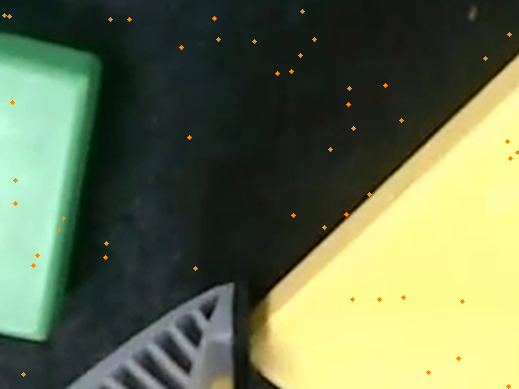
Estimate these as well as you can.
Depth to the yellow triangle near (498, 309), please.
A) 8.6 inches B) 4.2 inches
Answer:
B
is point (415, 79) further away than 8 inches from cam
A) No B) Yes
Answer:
A
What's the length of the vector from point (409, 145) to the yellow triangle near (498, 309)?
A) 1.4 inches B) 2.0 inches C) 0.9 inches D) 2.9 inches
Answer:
C
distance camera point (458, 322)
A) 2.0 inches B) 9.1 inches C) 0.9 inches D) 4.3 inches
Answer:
D
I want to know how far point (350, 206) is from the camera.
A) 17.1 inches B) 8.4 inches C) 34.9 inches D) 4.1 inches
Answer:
D
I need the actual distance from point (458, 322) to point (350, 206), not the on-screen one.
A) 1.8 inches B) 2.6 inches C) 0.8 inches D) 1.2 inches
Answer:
C
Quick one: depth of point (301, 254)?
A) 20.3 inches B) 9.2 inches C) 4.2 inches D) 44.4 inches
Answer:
C
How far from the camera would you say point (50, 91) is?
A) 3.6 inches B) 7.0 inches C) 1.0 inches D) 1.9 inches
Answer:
A
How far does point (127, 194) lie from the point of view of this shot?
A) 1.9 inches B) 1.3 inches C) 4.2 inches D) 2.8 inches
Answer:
C
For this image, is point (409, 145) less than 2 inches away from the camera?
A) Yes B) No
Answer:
B
